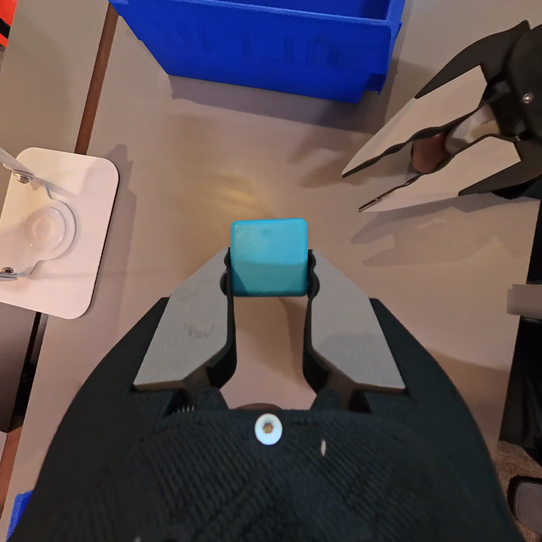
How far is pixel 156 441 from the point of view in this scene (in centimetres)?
4.8

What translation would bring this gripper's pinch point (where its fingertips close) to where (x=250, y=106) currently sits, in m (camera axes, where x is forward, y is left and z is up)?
(0.148, 0.027, 0.203)

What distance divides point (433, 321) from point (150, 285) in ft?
1.160

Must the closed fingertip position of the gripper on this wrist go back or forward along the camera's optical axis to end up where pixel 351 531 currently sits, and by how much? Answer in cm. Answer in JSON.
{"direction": "back", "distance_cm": 11.5}

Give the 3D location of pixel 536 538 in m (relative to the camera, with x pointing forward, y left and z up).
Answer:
(0.895, -1.046, -1.051)

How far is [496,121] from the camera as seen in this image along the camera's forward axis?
0.163 metres

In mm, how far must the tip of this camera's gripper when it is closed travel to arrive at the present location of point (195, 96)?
292

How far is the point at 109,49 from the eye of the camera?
1.074 feet

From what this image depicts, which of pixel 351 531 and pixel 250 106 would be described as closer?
pixel 351 531

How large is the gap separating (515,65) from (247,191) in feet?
0.790

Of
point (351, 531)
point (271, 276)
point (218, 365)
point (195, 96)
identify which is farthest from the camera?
point (195, 96)

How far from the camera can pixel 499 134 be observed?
0.537ft

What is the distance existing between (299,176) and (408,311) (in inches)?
8.32

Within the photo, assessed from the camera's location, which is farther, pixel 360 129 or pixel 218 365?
pixel 360 129

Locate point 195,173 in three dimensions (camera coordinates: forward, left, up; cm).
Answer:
(30.5, 10.1, 13.0)

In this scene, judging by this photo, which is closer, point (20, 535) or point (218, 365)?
point (20, 535)

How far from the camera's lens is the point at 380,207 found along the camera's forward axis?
0.173 meters

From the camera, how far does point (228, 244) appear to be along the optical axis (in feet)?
0.969

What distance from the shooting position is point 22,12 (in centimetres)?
34.6

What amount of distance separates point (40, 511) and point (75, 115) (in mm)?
460

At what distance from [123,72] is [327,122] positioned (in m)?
0.299

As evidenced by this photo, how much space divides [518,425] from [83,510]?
604mm

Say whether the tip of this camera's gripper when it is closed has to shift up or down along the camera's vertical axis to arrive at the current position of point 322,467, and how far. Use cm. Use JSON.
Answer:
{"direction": "down", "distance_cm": 5.3}

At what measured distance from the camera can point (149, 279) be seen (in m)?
0.304

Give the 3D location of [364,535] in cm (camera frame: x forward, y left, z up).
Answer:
(3.7, -1.5, -4.3)

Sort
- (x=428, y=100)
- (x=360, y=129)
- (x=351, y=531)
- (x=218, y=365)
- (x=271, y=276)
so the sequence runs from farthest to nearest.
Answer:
(x=360, y=129) → (x=428, y=100) → (x=271, y=276) → (x=218, y=365) → (x=351, y=531)

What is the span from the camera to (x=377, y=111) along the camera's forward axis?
28.2cm
